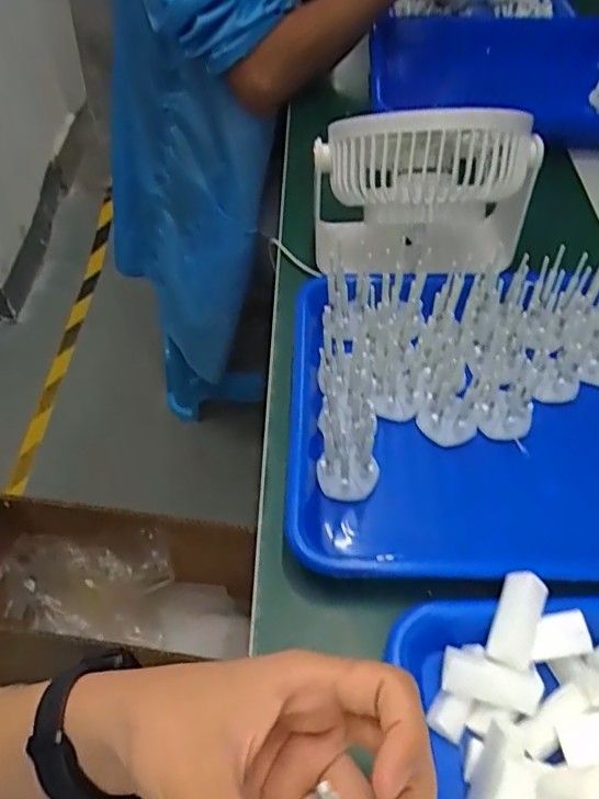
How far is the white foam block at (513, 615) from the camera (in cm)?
31.6
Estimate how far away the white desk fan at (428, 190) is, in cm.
46.7
